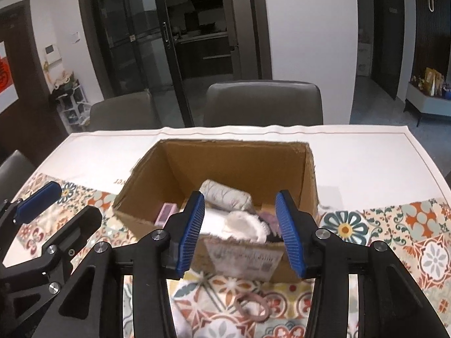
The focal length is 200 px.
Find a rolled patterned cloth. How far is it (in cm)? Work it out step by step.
Position in the image: (226, 195)
Endpoints: (223, 210), (231, 187)
Span in pixels = sqrt((231 - 223)**2 + (210 - 187)**2) = 24 px
Actual span ~ 3.5 cm
Distance = focal length * actual span / span in pixels = 200 * 3.5 / 24 = 29.2 cm
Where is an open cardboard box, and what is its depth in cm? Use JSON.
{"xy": [236, 162], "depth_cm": 29.6}
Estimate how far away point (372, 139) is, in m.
0.470
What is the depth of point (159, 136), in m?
0.616
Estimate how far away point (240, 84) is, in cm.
60.3
